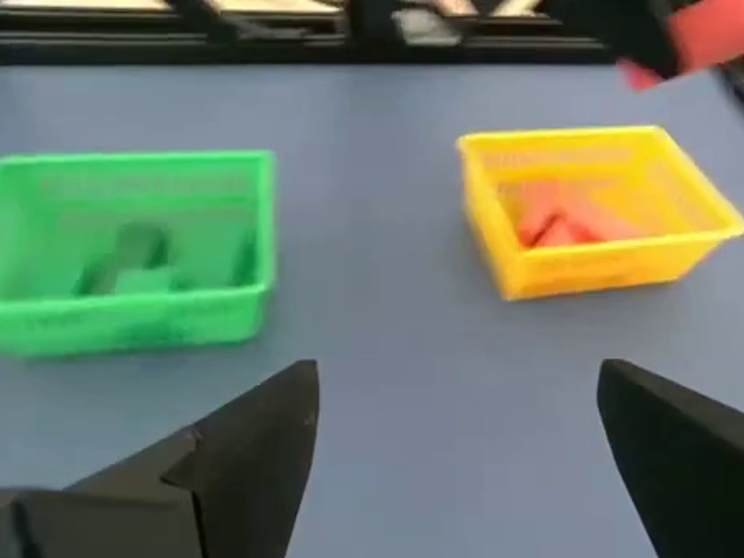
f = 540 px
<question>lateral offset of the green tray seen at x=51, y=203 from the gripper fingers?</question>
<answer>217 mm to the left.</answer>
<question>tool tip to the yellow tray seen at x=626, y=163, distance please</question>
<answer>About 332 mm.</answer>
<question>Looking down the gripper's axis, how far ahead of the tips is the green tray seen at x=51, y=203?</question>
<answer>About 211 mm.</answer>
